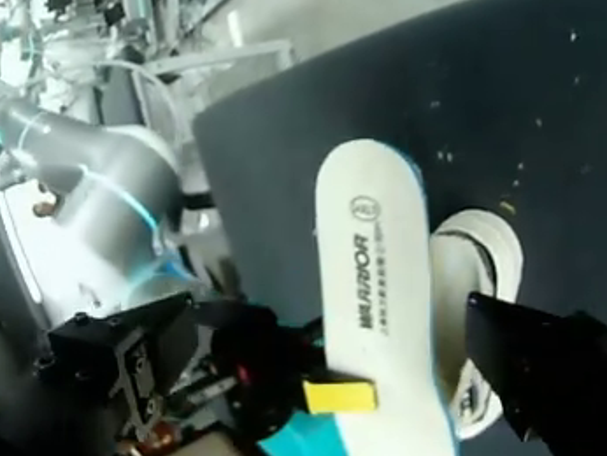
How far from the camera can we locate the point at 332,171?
18.0 centimetres

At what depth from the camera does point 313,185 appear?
1.479 feet

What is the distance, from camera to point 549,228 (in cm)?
23.1

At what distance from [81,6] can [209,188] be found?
3.259m

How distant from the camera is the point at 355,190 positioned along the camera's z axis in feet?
0.568

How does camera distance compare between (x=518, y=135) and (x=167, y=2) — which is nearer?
(x=518, y=135)

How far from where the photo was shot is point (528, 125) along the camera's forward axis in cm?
21.4

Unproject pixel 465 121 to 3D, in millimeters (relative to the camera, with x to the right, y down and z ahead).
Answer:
(123, -78, 254)

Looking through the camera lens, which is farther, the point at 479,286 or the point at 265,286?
the point at 265,286

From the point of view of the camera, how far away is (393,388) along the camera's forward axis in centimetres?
18.5

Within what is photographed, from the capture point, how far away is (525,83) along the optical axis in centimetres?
20.3

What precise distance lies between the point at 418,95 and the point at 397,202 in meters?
0.164

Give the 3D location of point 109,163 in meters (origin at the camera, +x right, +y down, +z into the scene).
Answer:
(-0.196, -0.057, 0.333)

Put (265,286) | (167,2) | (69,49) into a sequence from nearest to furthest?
(265,286) → (167,2) → (69,49)

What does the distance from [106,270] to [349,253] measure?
25.4 centimetres

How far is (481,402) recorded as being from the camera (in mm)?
283

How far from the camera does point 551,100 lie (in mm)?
193

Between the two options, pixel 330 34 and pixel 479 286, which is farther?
pixel 330 34

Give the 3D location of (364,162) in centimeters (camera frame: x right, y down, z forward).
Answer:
(2.7, -3.0, 16.5)

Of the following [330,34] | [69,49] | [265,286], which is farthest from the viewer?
[69,49]

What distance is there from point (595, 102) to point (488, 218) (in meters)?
0.123

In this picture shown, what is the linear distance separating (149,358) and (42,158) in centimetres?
42.7

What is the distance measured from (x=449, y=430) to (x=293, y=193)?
0.372m
